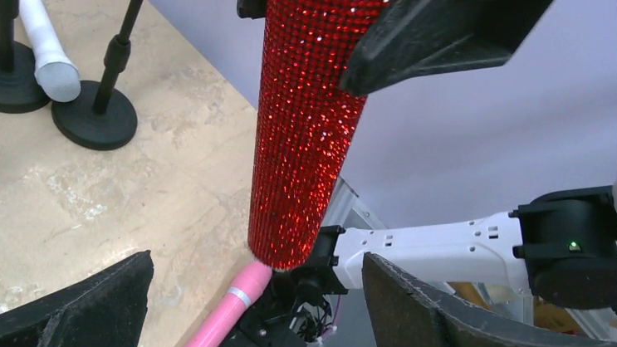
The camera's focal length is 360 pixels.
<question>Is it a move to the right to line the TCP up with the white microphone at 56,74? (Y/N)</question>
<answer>N</answer>
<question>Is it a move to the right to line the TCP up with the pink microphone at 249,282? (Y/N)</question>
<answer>N</answer>
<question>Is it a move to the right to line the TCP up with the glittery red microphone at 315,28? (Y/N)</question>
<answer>Y</answer>
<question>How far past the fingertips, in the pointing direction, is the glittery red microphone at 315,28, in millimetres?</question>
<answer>17 millimetres ahead.</answer>
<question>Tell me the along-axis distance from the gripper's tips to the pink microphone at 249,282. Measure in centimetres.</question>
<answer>Around 16.6 centimetres forward.</answer>
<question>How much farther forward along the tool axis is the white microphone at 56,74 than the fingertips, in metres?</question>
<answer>The white microphone at 56,74 is 0.327 metres ahead.</answer>
